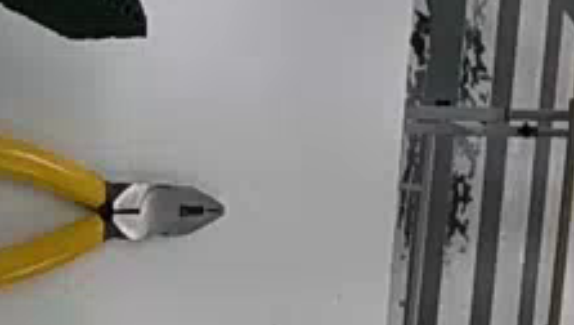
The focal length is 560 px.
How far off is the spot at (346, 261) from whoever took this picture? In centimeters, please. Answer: Around 36.7 cm.
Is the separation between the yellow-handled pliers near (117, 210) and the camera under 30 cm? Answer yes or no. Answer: yes
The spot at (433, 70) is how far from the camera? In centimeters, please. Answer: I'd estimate 214.0 cm.
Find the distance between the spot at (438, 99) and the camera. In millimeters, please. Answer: I'd estimate 2182 mm.
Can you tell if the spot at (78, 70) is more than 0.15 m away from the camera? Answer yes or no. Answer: yes
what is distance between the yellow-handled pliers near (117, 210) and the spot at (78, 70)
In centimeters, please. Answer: Best guess: 5.4 cm.
